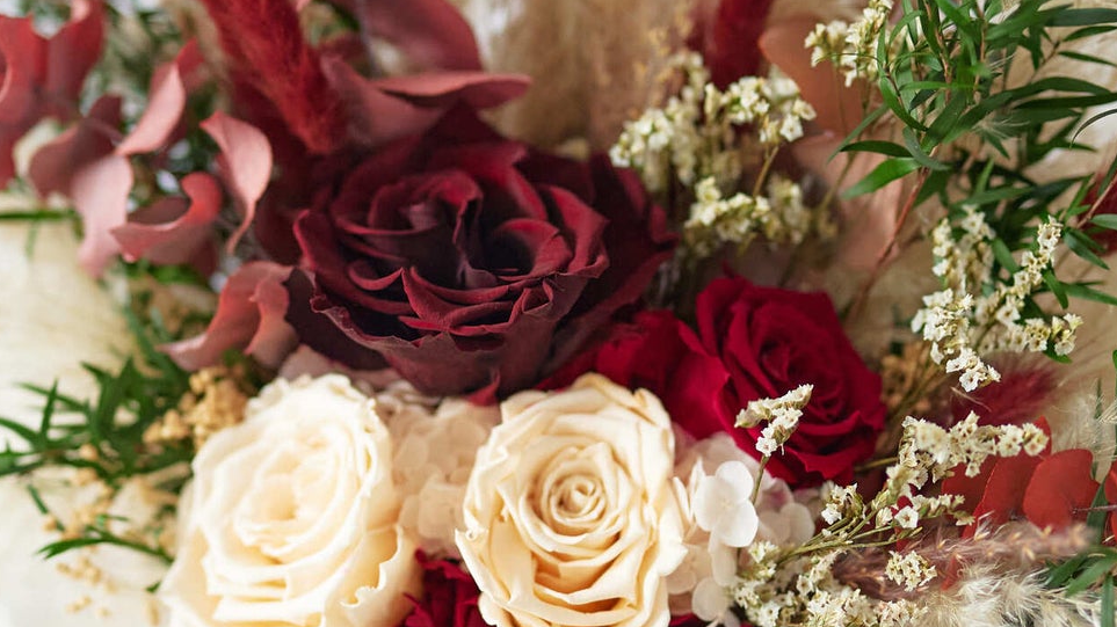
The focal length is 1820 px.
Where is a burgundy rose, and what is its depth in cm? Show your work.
Position in the image: (471, 259)
Opposite edges: (306, 276), (662, 237)
Size in the image = √((662 − 306)² + (276 − 237)²) = 358 px
Physical size ≈ 6.7 cm
Depth = focal length × physical size / size in the image = 1820 × 6.7 / 358 = 34.1 cm
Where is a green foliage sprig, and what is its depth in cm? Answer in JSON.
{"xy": [1013, 57], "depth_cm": 34.1}
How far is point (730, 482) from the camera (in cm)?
32.4
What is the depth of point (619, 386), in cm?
34.0
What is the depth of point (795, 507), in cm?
33.1
